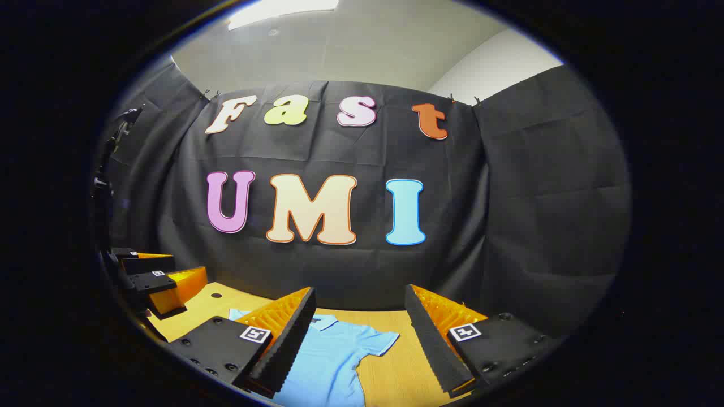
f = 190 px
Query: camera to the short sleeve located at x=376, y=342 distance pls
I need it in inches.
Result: 16.1 inches or so.
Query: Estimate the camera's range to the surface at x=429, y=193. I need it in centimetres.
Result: Looks like 75.9 centimetres.
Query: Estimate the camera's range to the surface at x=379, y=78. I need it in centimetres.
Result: I'd estimate 144.8 centimetres.
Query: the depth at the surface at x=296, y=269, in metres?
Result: 0.648 metres or so.
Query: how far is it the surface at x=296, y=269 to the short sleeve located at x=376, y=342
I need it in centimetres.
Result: I get 43.2 centimetres.
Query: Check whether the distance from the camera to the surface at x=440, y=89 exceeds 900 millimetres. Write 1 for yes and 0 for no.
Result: 1
